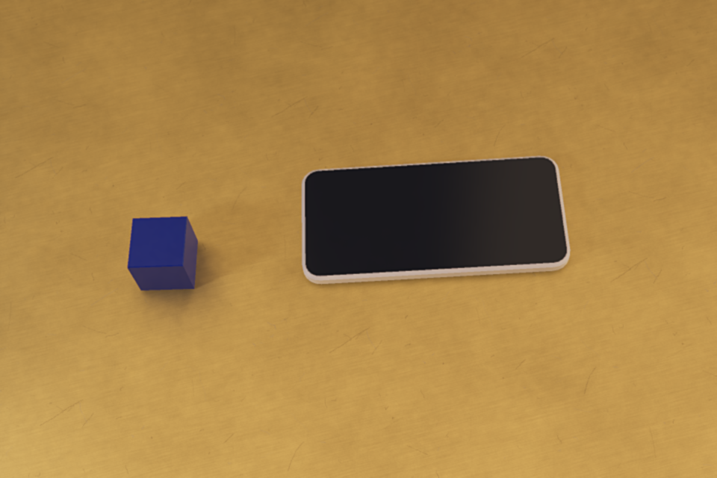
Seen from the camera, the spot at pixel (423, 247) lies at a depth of 601 mm.
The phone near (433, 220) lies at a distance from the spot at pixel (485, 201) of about 34 mm.
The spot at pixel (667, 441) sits 548 mm from the camera.
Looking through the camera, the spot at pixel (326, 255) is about 602 mm away.
